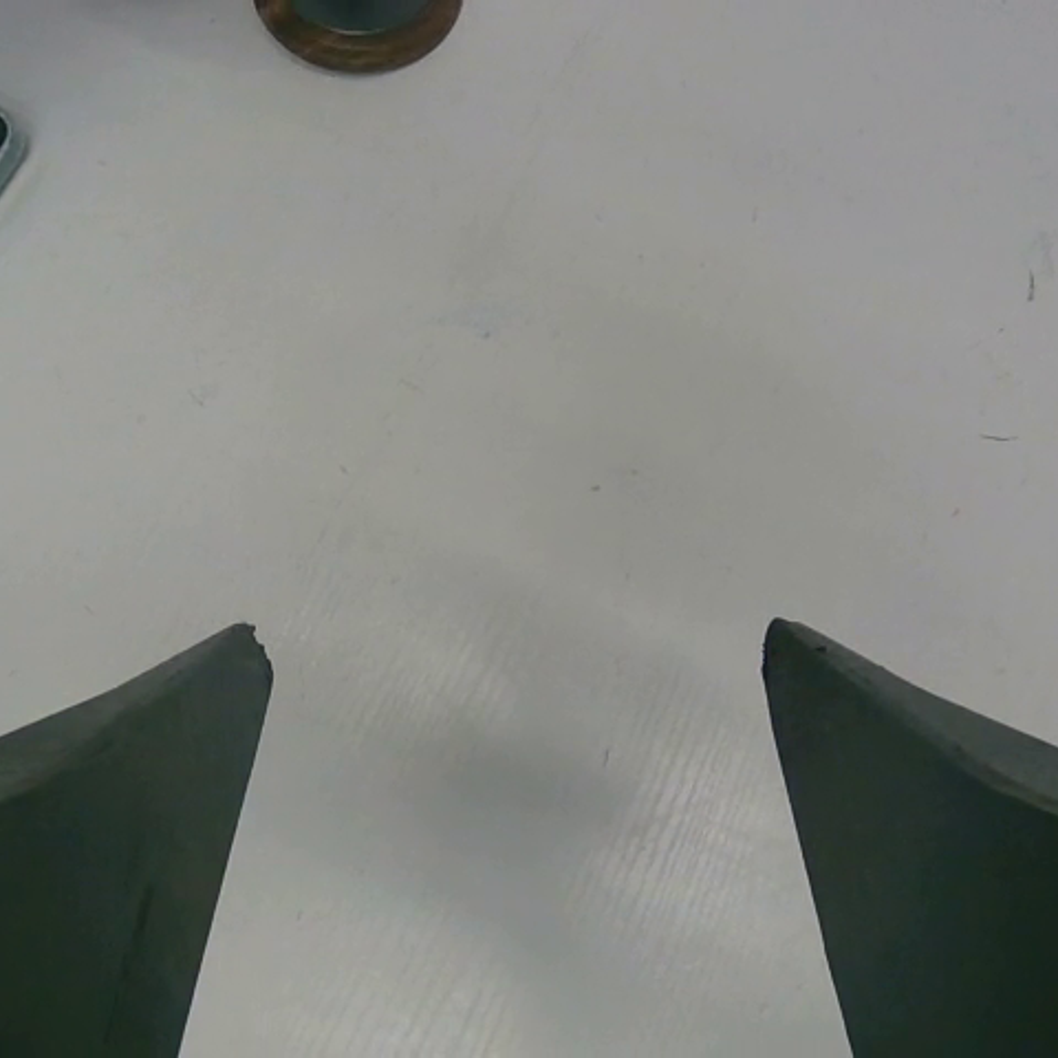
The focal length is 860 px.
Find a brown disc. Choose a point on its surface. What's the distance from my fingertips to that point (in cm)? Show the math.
Where the fingertips would meet: pixel (514, 642), depth ≈ 14.9 cm
Brown disc: pixel (351, 54), depth ≈ 36.9 cm
Ahead = object depth - fingertip depth = 36.9 - 14.9 = 22.0 cm
Right of the fingertips ≈ -7.3 cm
Down from the fingertips ≈ -22.8 cm
Distance = √(ahead² + right² + down²) = √(22.0² + (-7.3)² + (-22.8)²) = 32.5 cm
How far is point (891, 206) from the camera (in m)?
0.357
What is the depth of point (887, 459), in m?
0.334
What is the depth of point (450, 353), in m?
0.346
